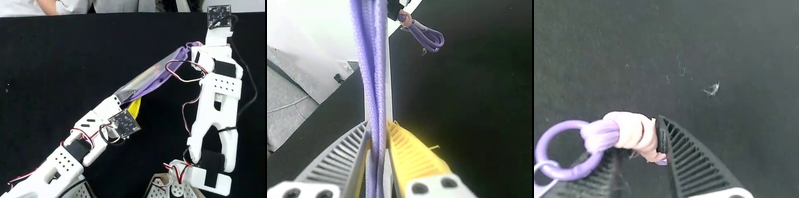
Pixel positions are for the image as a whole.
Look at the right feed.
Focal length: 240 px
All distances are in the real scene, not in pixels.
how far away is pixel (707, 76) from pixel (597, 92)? It's about 14.1cm.
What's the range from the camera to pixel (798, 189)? 27.4cm, roughly.
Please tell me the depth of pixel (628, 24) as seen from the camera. About 32.0cm.
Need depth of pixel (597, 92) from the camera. That's 27.7cm.
